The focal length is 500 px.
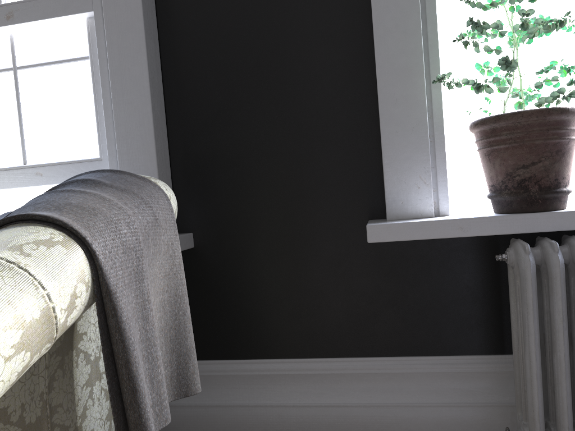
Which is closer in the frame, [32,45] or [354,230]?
[354,230]

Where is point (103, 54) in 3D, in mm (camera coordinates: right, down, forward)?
(-792, -738, 2144)

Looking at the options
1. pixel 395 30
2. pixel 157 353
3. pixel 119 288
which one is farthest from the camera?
pixel 395 30

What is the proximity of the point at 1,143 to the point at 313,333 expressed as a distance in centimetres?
171

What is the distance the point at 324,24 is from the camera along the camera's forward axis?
2.07 metres

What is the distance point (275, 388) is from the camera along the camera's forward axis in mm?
2190

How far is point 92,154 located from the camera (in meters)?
2.27

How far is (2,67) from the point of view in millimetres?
2330

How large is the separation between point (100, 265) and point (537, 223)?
1.44 meters

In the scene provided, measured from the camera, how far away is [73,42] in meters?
2.25

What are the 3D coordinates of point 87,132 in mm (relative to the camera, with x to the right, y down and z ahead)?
(-910, -423, 2270)

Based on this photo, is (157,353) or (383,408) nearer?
(157,353)

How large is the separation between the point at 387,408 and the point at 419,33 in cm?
151

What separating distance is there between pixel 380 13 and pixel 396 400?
5.11ft

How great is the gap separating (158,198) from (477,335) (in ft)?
4.84

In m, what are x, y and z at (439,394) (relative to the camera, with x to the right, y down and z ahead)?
(0.63, 0.70, 2.06)

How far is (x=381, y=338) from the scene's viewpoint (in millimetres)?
2109

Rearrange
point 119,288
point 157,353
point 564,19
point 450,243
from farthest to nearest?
point 450,243 > point 564,19 > point 157,353 > point 119,288

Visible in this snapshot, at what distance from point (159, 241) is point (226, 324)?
3.86 feet

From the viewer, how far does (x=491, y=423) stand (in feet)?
6.58

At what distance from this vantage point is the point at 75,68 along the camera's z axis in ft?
7.42

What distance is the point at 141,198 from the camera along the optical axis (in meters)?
1.10

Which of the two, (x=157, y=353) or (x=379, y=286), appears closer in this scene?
(x=157, y=353)
